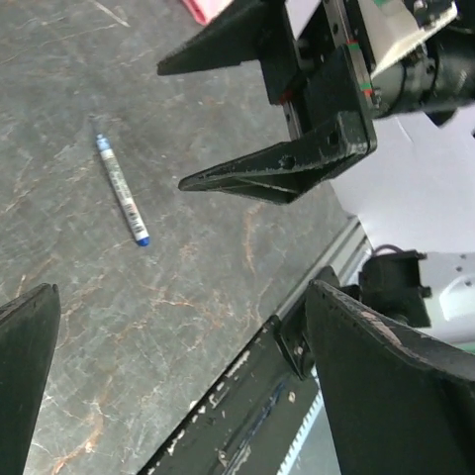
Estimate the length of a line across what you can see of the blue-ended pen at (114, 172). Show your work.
Real span ~ 12.9 cm
Edges: (91, 118), (145, 245)
Span in the image = sqrt((145 - 91)**2 + (245 - 118)**2) = 138 px
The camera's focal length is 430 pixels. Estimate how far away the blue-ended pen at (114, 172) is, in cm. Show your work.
Distance from the camera = focal length * real span / span in the image = 430 * 12.9 / 138 = 40.2 cm
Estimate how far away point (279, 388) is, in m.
0.47
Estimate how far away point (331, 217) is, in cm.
72.0
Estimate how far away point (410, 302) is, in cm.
45.0
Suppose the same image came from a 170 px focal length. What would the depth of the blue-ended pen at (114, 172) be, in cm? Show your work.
Distance from the camera = focal length * real span / span in the image = 170 * 12.9 / 138 = 15.9 cm
